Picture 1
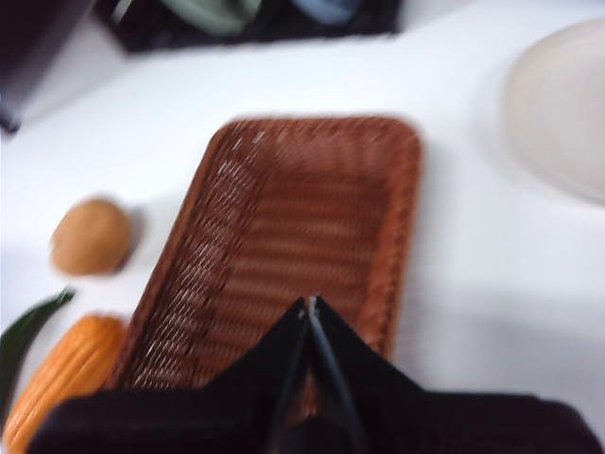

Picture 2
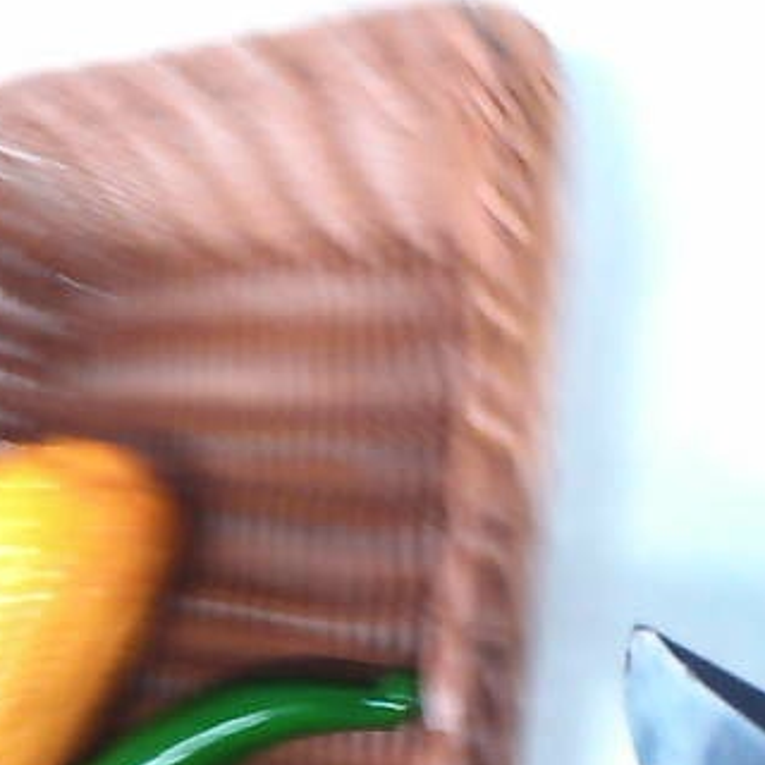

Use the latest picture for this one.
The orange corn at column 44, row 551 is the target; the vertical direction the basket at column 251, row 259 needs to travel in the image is down.
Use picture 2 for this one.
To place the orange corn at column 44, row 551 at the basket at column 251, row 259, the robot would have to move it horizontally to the right in the image.
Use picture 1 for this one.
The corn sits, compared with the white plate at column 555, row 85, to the left in the photo.
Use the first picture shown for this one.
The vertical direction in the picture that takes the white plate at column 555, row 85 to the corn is down.
